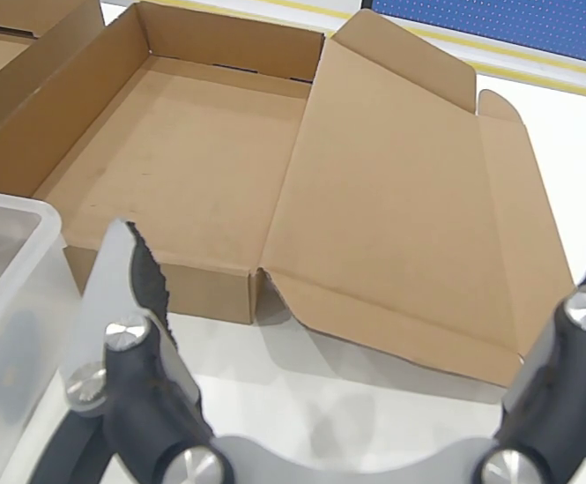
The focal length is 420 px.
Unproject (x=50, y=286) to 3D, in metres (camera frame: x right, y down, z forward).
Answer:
(-0.131, 0.024, 0.252)

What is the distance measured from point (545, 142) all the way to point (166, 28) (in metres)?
0.468

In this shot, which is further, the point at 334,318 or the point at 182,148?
the point at 182,148

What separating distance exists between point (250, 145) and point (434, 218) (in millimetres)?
196

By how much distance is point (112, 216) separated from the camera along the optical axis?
0.367 m

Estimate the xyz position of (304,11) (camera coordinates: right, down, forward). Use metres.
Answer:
(0.057, -1.308, 2.304)

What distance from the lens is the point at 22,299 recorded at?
0.229 metres

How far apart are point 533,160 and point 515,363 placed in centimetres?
26.3

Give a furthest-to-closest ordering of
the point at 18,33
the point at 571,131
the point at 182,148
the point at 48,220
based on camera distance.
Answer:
1. the point at 18,33
2. the point at 571,131
3. the point at 182,148
4. the point at 48,220

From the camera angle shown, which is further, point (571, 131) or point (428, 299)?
point (571, 131)

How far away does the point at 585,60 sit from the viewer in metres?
2.080

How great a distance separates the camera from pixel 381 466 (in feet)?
0.862

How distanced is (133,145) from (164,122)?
4.1cm

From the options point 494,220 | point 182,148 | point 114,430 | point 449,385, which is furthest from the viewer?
point 182,148

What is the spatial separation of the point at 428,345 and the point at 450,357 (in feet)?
0.049

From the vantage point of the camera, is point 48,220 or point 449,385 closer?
point 48,220

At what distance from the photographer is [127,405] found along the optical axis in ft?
0.257

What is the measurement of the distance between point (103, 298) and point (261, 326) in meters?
0.223

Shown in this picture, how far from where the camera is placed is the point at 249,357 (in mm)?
302

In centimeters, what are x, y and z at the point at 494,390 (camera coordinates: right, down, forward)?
(14.2, 10.6, 29.0)

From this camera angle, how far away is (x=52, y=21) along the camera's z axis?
1.631 feet

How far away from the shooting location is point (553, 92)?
535mm

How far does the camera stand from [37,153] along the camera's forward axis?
37.2 cm
